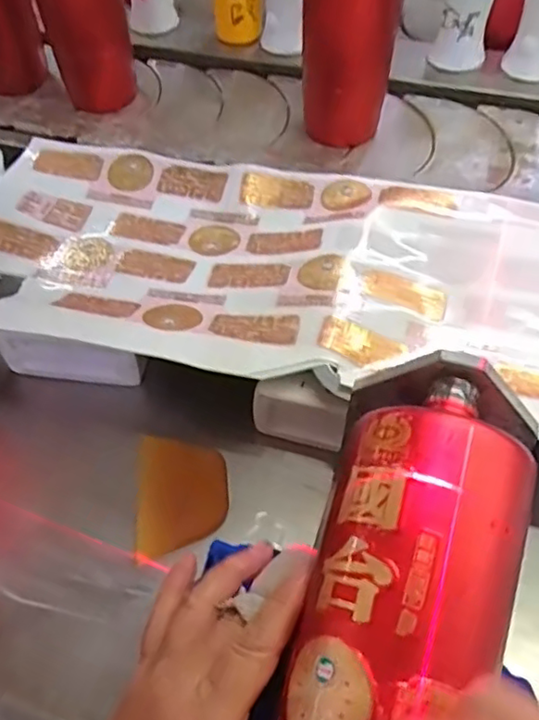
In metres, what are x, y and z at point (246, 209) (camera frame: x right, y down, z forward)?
(-0.019, -0.125, 0.511)

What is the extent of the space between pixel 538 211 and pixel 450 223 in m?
0.075

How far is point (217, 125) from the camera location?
65.2 centimetres

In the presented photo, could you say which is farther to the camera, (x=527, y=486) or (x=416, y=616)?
(x=527, y=486)

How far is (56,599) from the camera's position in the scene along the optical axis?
352mm

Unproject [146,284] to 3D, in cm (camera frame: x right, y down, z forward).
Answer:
(-9.4, -5.7, 46.0)

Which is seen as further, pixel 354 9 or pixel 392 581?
pixel 354 9

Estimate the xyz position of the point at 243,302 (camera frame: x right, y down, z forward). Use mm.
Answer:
(-19, -41, 437)

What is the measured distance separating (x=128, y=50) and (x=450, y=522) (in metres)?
0.596

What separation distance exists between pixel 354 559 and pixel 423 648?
0.041m

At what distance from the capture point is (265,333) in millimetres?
411

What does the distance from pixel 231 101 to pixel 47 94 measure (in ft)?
0.710

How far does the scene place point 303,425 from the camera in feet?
1.289

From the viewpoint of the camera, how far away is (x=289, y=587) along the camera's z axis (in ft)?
0.885

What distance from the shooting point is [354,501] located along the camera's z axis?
26.0 cm

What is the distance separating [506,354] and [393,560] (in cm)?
21.8

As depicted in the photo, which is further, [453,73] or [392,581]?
[453,73]

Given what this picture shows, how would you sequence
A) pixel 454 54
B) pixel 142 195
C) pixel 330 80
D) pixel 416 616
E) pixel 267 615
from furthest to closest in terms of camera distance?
pixel 454 54
pixel 330 80
pixel 142 195
pixel 267 615
pixel 416 616

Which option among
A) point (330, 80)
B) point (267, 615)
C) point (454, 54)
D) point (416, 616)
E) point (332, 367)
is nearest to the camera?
point (416, 616)

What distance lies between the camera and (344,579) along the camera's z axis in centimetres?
24.3

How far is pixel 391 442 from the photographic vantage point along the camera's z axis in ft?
0.861

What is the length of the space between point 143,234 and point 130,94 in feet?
0.845

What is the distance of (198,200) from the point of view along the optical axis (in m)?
0.519
